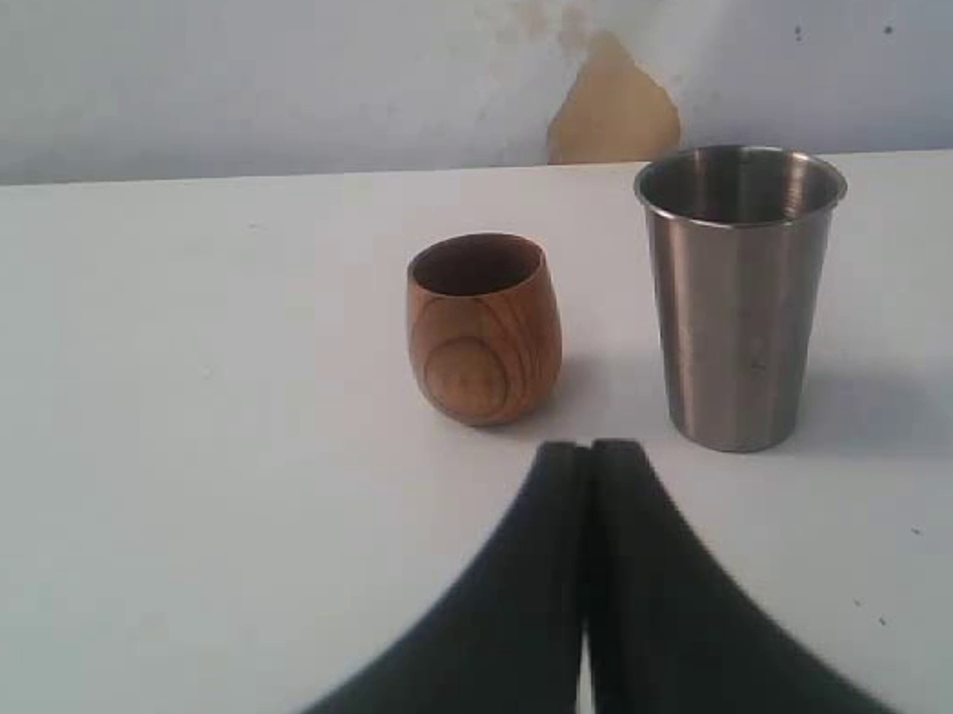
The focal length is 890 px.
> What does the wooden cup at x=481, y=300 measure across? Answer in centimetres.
About 6.7 centimetres
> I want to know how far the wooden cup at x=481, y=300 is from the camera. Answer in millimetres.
About 378 millimetres
